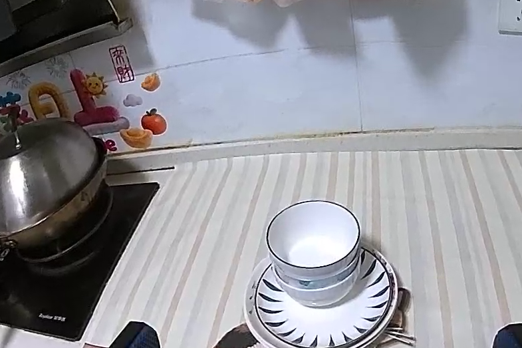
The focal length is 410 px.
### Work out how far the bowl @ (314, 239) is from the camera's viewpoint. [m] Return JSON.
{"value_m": 0.543}

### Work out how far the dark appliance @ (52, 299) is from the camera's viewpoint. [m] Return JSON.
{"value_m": 0.621}

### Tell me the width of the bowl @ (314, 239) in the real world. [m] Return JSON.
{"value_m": 0.115}

